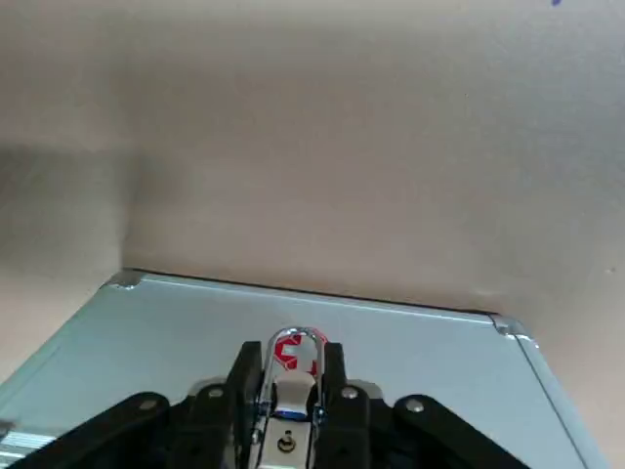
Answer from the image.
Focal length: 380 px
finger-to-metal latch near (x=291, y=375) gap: 0.005 m
